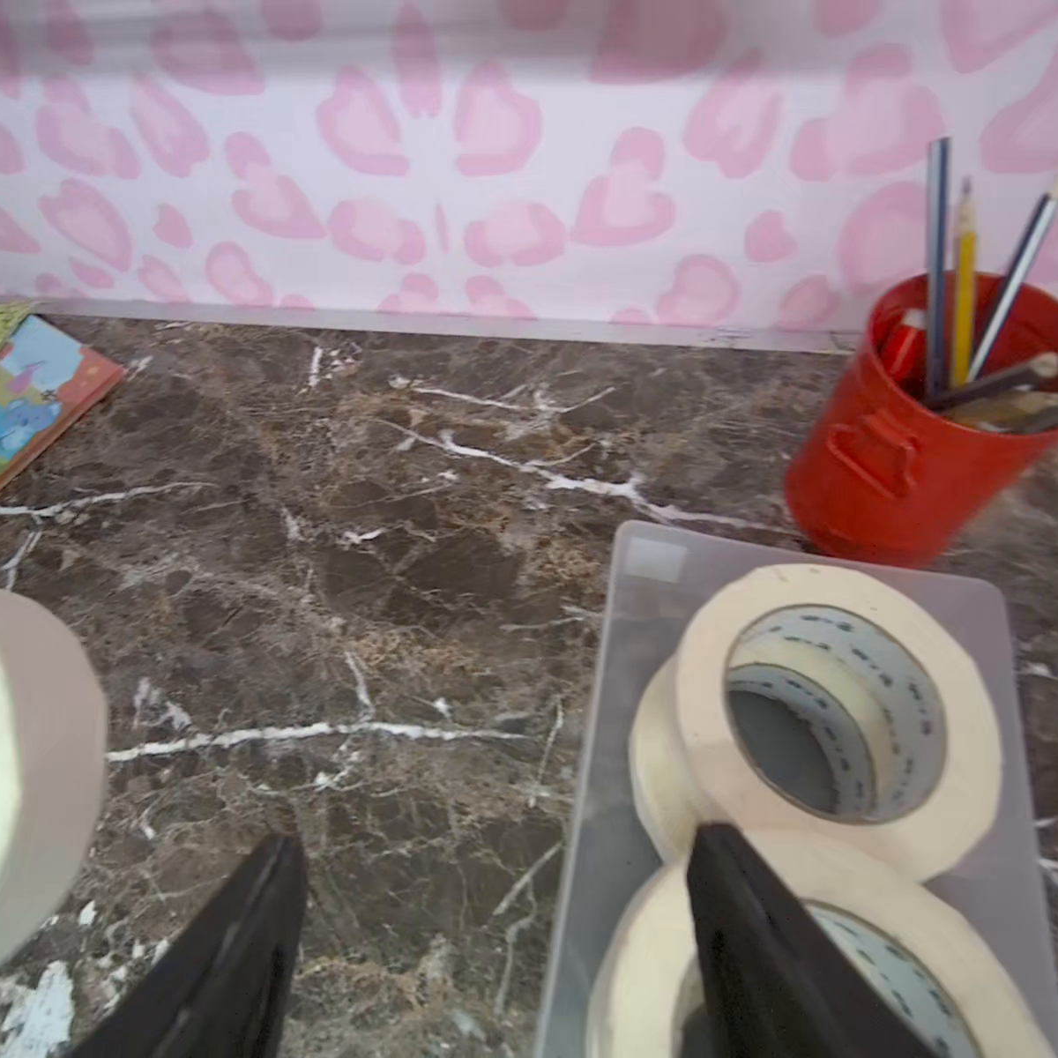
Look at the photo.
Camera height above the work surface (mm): 321
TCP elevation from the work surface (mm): 214
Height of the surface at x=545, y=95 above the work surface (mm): 136
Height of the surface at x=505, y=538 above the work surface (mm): 0
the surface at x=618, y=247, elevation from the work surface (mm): 43
